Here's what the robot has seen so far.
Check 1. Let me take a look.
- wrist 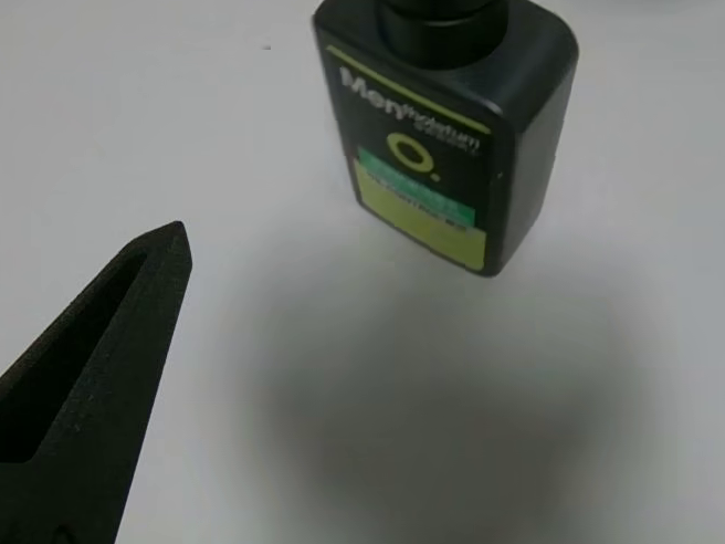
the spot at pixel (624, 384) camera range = 10 inches
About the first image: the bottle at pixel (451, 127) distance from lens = 7 inches
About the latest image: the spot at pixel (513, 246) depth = 10 inches
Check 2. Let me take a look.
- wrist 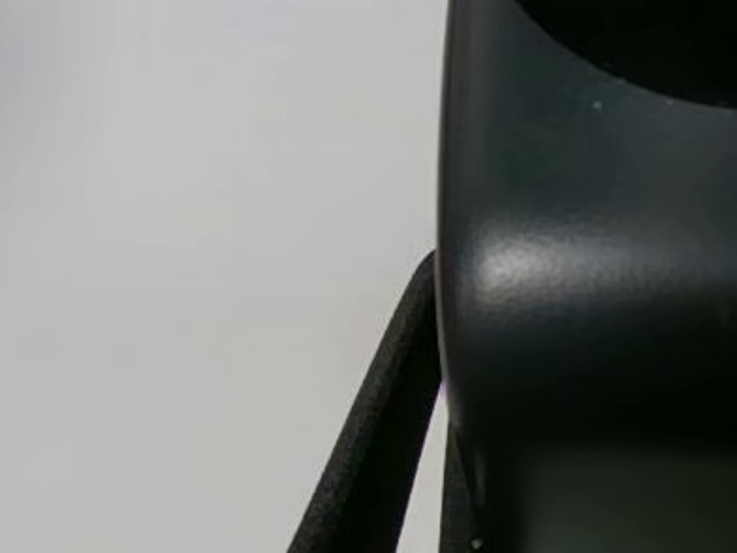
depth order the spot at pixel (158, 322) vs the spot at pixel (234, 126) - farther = the spot at pixel (234, 126)
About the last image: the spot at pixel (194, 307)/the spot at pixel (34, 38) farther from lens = the spot at pixel (34, 38)
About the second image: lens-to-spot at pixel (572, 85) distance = 3 inches
